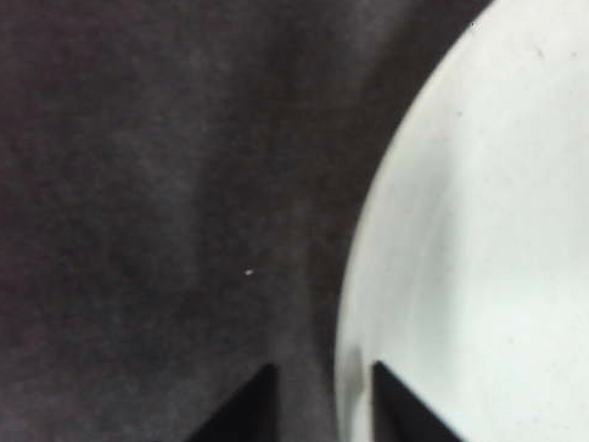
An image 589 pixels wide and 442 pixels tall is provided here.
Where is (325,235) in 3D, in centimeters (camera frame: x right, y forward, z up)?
(0.8, 13.6, -0.4)

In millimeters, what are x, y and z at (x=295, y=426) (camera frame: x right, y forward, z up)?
(0, 138, -52)

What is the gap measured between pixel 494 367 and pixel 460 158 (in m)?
0.053

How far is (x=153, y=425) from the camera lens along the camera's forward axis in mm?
133

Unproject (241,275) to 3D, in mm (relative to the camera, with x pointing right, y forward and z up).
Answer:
(-13, 134, -13)

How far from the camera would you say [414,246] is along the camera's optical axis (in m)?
0.127

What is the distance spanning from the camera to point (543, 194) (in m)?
0.134

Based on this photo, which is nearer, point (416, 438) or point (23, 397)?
point (416, 438)

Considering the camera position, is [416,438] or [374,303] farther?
[374,303]

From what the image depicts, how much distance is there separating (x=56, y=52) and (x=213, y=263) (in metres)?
0.057

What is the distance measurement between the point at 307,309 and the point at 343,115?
4.9 centimetres

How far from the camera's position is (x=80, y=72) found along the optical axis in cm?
12.6

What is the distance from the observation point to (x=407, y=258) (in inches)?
4.98

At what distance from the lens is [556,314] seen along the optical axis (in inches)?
5.43

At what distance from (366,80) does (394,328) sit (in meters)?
0.060

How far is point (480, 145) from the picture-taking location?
129 mm

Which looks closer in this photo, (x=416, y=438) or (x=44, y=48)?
(x=416, y=438)

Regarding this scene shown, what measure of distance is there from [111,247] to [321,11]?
0.241 ft

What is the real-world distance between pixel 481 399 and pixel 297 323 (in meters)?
0.050

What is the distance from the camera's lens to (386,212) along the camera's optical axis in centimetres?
12.5

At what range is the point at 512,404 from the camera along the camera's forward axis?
0.137 meters
